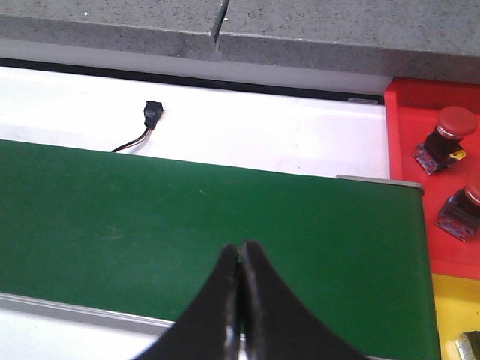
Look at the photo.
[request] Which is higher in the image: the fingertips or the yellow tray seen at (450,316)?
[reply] the fingertips
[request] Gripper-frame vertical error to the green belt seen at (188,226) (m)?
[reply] down: 0.088 metres
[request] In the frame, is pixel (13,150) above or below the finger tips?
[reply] above
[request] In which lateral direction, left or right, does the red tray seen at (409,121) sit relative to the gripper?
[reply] right
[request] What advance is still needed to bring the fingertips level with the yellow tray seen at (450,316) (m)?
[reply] 0.175 metres
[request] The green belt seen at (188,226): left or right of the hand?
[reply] left
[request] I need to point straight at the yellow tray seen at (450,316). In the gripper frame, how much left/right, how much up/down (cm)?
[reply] right: 18.9 centimetres, down: 17.1 centimetres
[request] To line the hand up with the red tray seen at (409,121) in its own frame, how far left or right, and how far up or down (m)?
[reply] right: 0.211 metres, down: 0.035 metres
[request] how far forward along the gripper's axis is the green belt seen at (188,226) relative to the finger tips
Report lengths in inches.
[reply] 7.4 inches
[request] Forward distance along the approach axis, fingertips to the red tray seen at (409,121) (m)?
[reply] 0.367 metres
